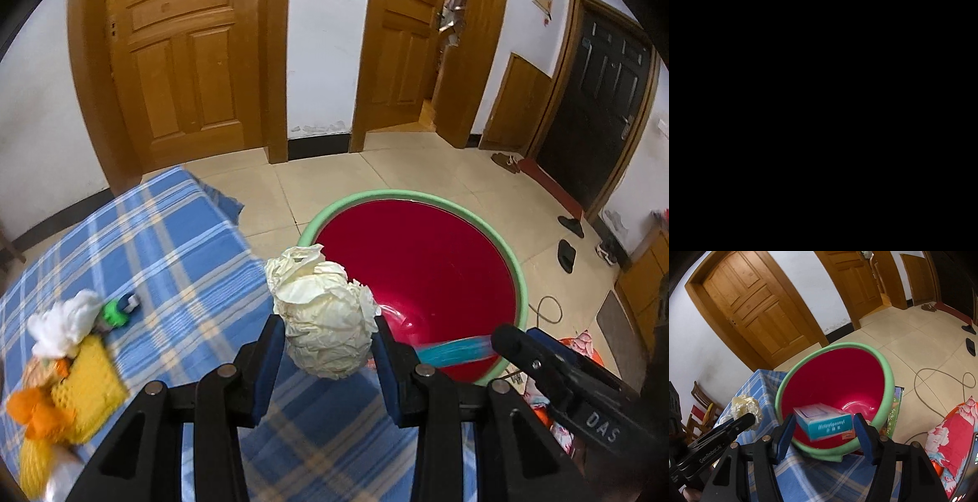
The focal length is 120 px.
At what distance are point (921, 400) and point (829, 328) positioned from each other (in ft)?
3.679

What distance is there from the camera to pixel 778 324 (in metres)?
1.219

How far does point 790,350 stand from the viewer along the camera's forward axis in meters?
1.500

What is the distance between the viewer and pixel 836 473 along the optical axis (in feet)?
0.492

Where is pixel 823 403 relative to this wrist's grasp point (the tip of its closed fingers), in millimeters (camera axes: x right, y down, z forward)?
(-2, 25, 272)

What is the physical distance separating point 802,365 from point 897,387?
14.02 inches

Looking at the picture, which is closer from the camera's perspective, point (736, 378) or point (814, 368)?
point (814, 368)

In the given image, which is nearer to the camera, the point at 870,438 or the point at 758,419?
the point at 870,438

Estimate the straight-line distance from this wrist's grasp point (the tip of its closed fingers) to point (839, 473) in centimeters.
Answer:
10.8

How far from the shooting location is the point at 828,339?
4.239 feet

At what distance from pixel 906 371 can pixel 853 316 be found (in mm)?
853

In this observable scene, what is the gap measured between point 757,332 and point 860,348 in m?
1.455

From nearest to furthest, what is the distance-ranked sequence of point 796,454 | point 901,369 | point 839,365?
point 796,454 < point 839,365 < point 901,369

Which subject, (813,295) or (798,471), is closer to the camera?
(798,471)

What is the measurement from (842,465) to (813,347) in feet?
4.768

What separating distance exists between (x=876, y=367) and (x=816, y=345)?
4.423ft

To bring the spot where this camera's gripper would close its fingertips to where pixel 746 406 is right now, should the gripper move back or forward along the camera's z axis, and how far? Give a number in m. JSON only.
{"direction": "forward", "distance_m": 0.026}

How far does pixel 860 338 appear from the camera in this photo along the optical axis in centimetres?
115.8

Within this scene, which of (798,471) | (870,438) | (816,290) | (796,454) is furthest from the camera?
(816,290)

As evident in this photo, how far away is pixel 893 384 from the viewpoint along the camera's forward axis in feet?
0.497

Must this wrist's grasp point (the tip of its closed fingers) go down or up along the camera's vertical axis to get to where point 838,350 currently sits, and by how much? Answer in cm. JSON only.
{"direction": "up", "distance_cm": 12.0}

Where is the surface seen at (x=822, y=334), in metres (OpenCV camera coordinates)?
(-0.014, -0.559, 1.226)

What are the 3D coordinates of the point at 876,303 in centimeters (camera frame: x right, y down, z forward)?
(83.1, -128.9, 139.2)

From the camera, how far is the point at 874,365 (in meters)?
0.223

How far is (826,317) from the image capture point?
111.5 centimetres

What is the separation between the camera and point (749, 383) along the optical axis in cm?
37.8

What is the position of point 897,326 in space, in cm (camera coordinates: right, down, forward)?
(81.2, -64.2, 100.2)
